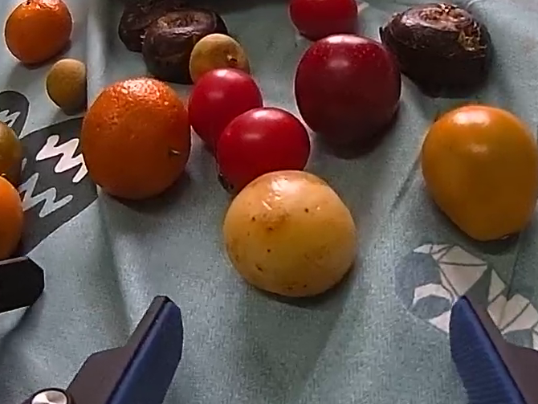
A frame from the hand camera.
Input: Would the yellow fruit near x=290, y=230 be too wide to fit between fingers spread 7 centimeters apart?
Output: no
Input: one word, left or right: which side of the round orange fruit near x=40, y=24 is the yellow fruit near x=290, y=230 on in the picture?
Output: right
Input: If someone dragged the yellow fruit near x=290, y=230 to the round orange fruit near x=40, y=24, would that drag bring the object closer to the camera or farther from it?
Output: farther
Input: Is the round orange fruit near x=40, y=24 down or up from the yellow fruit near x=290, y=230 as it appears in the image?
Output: up
